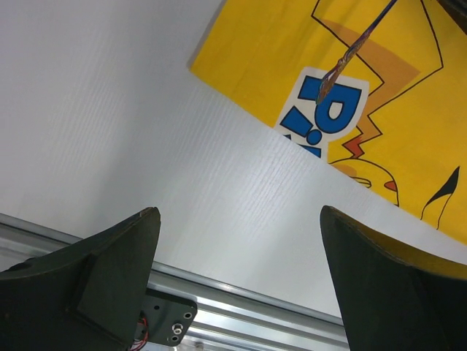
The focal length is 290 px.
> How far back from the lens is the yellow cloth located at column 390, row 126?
~12.3 inches
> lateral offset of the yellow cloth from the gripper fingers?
right by 6.5 inches
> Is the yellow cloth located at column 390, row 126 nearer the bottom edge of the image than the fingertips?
no
